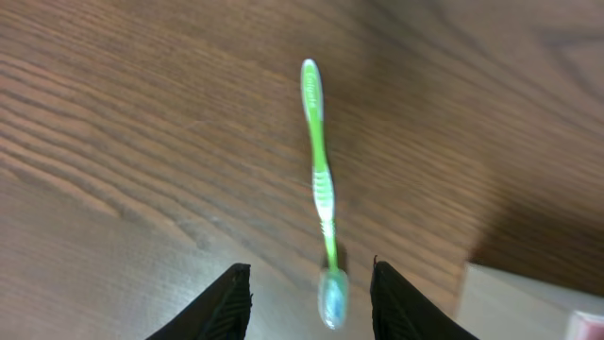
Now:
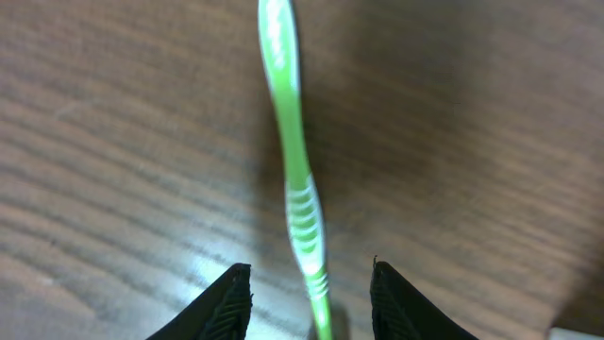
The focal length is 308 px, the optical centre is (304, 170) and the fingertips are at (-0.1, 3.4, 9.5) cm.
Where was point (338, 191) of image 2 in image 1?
[342, 176]
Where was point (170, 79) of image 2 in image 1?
[250, 111]
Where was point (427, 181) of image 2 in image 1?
[392, 173]
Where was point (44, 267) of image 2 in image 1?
[170, 214]
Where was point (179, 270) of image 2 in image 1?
[249, 221]
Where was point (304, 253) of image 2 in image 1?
[322, 207]
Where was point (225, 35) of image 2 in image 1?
[281, 89]
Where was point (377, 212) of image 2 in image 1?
[364, 189]
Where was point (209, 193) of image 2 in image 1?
[269, 175]
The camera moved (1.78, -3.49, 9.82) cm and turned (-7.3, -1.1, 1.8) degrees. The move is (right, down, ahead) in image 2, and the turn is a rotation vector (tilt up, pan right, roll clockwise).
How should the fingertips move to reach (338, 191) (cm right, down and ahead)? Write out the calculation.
Match in image 1: (342, 176)
Lens distortion: small
Corrected for the turn = (342, 176) rotated by (7.3, 1.1, -1.8) degrees = (348, 135)
Parallax in y = 135 - 191 = -56 px
Pixels from centre = 135 - 170 = -35 px
Depth = (focal length * move down - pixels from centre * move ahead) / parallax = (308 * (-3.49) - (-35) * 9.82) / (-56) = (-1074.92 - (-343.7)) / (-56) = -731.22 / (-56) = 13.1 cm
Right of the camera = (x - centre x) * depth / focal length = (338 - 304) * 13.1 / 308 = 1.4 cm
Down from the camera = (y - centre y) * depth / focal length = (191 - 170) * 13.1 / 308 = 0.9 cm
Offset = (right, down, depth) - fingertips = (1.4, 0.9, 13.1) - (-0.1, 3.4, 9.5) = (1.5, -2.5, 3.6) cm
Between the fingers? no
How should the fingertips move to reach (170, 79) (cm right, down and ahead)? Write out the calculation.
Match in image 1: (250, 111)
Lens distortion: small
Corrected for the turn = (250, 111) rotated by (7.3, 1.1, -1.8) degrees = (252, 71)
Parallax in x = 252 - 170 = 82 px
Pixels from centre = 252 - 304 = -52 px
Depth = (focal length * move right - pixels from centre * move ahead) / parallax = (308 * 1.78 - (-52) * 9.82) / 82 = (548.24 - (-510.64)) / 82 = 1058.88 / 82 = 12.9 cm
Right of the camera = (x - centre x) * depth / focal length = (170 - 304) * 12.9 / 308 = -5.6 cm
Down from the camera = (y - centre y) * depth / focal length = (79 - 170) * 12.9 / 308 = -3.8 cm
Offset = (right, down, depth) - fingertips = (-5.6, -3.8, 12.9) - (-0.1, 3.4, 9.5) = (-5.5, -7.2, 3.4) cm
Between the fingers? no
